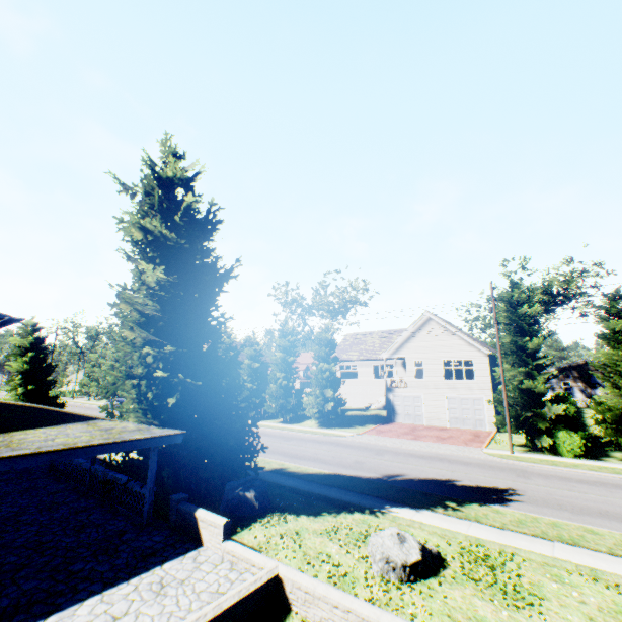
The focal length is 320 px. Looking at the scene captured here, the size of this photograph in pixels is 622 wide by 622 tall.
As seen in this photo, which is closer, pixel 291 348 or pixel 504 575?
pixel 504 575

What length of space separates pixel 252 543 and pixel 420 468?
11.6 metres

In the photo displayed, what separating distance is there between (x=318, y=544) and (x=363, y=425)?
2374 cm

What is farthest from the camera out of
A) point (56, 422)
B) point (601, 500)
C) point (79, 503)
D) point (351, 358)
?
point (351, 358)

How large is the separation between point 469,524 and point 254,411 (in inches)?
1188

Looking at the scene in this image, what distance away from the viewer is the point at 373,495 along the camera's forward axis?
13.7 m

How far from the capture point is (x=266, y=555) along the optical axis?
9.28m

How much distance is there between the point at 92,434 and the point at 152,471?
8.10 ft

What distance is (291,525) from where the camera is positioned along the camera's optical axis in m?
11.1

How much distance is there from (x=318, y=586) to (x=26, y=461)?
7804 mm

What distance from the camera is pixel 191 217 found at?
13633mm

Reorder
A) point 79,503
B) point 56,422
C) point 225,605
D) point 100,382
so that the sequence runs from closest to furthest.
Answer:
point 225,605
point 56,422
point 79,503
point 100,382

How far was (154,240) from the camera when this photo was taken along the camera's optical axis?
12872mm

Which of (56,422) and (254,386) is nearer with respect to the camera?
(56,422)

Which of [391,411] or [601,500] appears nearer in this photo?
[601,500]

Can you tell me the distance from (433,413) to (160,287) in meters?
28.4

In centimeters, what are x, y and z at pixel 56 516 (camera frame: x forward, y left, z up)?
(1154, 911, -734)

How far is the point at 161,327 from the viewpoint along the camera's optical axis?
12991mm

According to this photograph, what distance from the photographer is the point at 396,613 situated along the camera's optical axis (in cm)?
727

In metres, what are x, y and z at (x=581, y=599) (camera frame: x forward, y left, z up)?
(7.69, -6.25, -6.66)

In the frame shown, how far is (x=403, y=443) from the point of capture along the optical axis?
82.8 feet

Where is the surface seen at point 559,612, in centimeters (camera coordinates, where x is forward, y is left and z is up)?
(732, -546, -663)

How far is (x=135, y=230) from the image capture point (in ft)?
40.6
